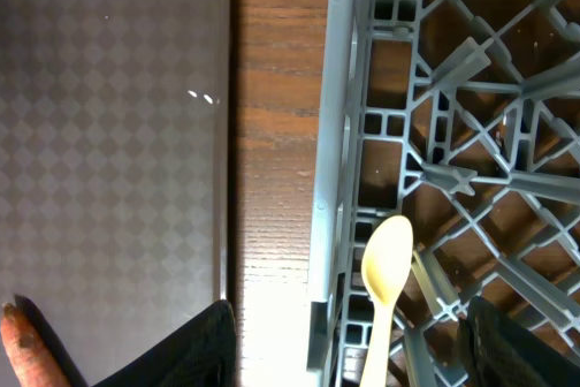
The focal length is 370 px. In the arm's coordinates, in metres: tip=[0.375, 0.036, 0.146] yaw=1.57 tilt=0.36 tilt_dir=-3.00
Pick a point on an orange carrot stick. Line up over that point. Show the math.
Orange carrot stick: at (32, 374)
Going straight down, the gripper lands at: (355, 236)
Gap right in the picture ≈ -0.220 m
Gap up in the picture ≈ -0.100 m
Picture right, in the arm's axes = (cos(yaw), sin(yaw)) = (cos(1.57), sin(1.57)) = (0.001, 1.000)
Picture up, in the arm's axes = (-sin(yaw), cos(yaw)) = (-1.000, 0.001)
Move = gap right * picture right + gap up * picture up = -0.220 * (0.001, 1.000) + (-0.100) * (-1.000, 0.001) = (0.100, -0.220) m
New position = tip + move = (0.375, 0.036) + (0.100, -0.220) = (0.475, -0.184) m
Length of the move = sqrt(0.100^2 + (-0.220)^2) = 0.242 m
Lined up already (within 0.02 m)? 0.242 >= 0.02, so no
